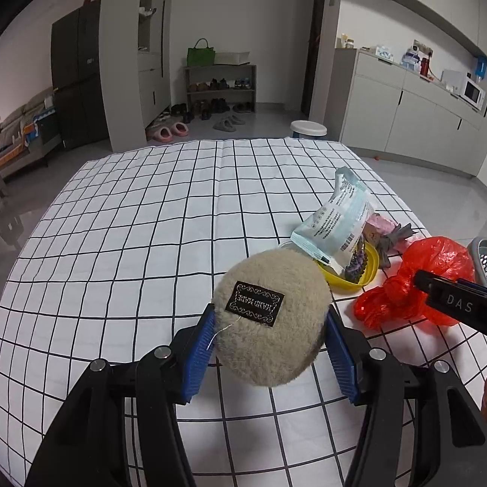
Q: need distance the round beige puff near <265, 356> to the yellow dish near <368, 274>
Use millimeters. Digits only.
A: 176
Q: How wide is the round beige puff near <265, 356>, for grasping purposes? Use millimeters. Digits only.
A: 53
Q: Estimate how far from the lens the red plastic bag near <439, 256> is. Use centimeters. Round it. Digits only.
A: 18
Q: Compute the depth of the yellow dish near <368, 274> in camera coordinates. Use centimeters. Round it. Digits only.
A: 23
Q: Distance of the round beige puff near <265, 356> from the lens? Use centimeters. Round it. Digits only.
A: 10
